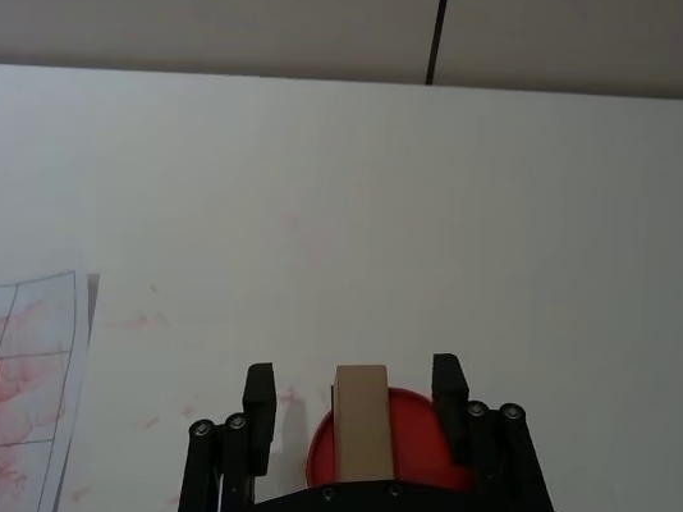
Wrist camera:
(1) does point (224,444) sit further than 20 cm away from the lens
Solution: No.
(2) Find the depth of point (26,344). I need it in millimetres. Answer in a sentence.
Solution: Point (26,344) appears at a camera distance of 234 mm.
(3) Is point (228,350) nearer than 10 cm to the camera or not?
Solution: No.
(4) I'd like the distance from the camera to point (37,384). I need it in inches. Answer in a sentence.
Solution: In camera coordinates, point (37,384) has a depth of 8.8 in.
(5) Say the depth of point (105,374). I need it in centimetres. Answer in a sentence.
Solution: The distance from the camera to point (105,374) is 22.8 cm.
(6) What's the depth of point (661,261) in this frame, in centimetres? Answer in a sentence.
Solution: The z-distance from the camera to point (661,261) is 26.2 cm.
